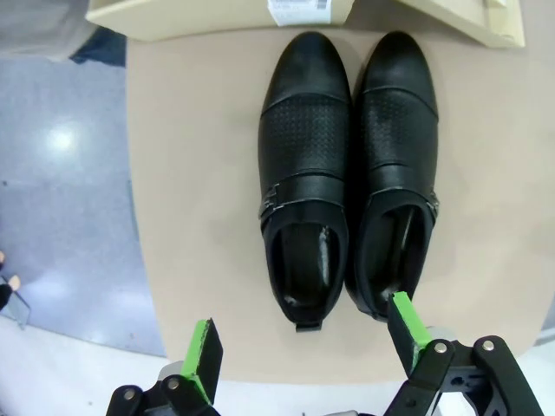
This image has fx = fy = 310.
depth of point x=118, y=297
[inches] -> 60.9 inches.
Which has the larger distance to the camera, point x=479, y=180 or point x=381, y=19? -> Point x=479, y=180.
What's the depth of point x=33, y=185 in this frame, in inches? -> 54.3 inches.
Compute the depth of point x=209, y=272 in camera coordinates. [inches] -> 14.5 inches.
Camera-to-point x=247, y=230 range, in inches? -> 13.8 inches.
